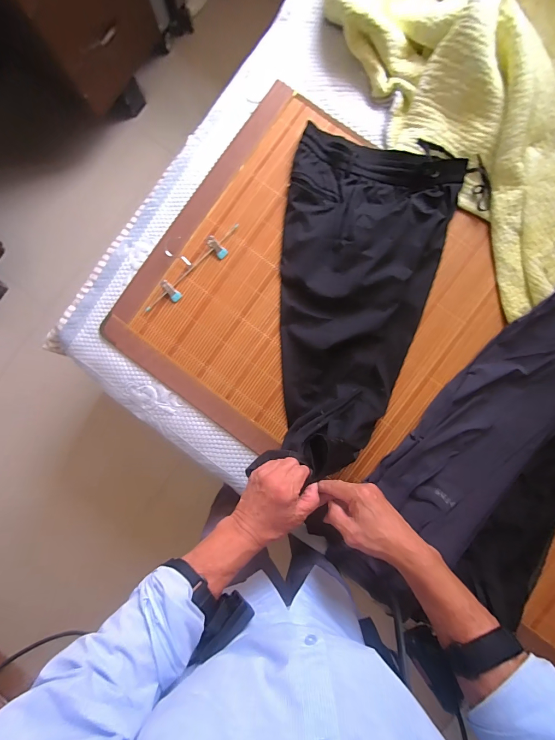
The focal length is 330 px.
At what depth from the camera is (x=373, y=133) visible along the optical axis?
82.1 centimetres

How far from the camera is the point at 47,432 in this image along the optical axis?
1.416 meters

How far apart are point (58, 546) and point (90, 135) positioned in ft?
5.786

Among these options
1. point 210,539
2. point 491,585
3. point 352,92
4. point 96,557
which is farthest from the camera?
point 96,557

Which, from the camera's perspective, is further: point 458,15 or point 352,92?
point 352,92

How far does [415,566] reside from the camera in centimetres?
35.2

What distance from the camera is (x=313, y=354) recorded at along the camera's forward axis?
2.508 feet

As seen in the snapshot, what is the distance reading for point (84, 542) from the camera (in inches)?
57.92

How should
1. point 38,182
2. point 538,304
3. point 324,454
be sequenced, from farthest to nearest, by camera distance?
point 38,182
point 538,304
point 324,454

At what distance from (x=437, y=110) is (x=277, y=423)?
0.770 meters

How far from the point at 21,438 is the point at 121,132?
1344mm

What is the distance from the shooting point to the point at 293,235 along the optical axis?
784 mm

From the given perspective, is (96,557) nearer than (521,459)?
No

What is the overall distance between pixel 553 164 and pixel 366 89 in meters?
0.448

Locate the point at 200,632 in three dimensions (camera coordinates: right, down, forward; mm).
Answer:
(-83, 282, 330)

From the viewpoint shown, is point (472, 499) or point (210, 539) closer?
point (210, 539)

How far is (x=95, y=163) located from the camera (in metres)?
1.324

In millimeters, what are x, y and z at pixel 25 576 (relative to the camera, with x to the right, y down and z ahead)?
(-1138, 934, 1371)

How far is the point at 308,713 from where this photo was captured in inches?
9.10

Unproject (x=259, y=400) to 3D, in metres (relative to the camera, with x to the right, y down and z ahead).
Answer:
(-0.045, 0.075, 0.778)

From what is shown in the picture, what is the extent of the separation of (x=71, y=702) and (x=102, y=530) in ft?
5.038

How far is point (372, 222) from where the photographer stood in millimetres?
764

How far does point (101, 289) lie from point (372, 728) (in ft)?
2.938
